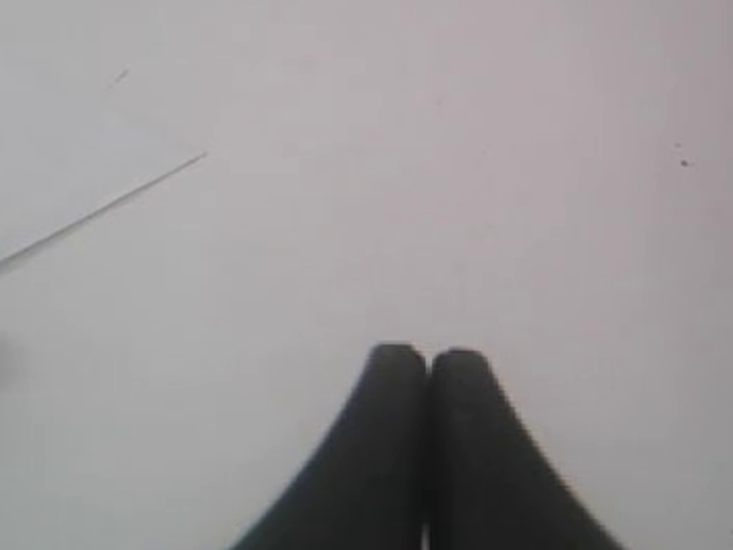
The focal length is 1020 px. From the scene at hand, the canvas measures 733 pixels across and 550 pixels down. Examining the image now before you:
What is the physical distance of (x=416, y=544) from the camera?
85 mm

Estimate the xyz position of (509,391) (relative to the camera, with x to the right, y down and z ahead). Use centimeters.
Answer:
(4.5, 3.6, 32.8)

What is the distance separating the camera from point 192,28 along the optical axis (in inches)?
19.14

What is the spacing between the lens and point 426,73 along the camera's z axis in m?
0.46

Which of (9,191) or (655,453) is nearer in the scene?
(655,453)

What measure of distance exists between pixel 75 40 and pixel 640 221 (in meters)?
0.27

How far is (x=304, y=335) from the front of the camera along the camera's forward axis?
34.7 centimetres

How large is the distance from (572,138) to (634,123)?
0.098 ft

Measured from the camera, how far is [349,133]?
1.395 feet

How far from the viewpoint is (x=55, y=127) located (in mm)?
432

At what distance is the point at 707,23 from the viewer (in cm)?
48.6

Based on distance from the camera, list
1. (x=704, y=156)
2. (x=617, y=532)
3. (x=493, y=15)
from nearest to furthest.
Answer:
(x=617, y=532), (x=704, y=156), (x=493, y=15)

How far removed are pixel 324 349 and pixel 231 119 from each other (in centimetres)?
13.6

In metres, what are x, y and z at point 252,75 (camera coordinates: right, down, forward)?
(-0.052, -0.089, 0.457)

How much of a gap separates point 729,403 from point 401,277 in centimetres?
11.7

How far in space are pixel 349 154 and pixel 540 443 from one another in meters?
0.15

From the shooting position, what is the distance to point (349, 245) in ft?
1.24

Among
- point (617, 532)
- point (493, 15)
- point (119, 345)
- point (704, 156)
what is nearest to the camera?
point (617, 532)

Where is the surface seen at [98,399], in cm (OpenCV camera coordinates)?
(-8.2, 3.7, 33.1)

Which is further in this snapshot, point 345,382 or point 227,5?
point 227,5

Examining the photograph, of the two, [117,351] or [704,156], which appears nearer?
[117,351]

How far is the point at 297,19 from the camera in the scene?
0.49 meters

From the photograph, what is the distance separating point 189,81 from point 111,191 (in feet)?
0.25
